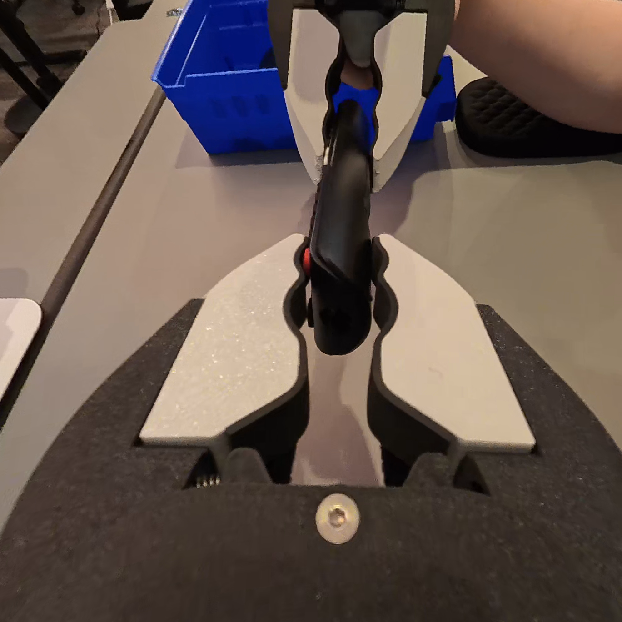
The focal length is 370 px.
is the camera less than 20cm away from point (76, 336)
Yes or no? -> No
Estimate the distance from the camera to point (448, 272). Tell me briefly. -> Depth: 31cm.
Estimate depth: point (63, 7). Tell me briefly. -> Depth: 228cm.
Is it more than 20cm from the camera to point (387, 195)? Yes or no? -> Yes
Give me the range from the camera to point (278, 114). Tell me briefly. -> Roughly 36cm.
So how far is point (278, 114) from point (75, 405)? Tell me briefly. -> About 32cm apart.
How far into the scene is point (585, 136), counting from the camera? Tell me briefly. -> Roughly 31cm.
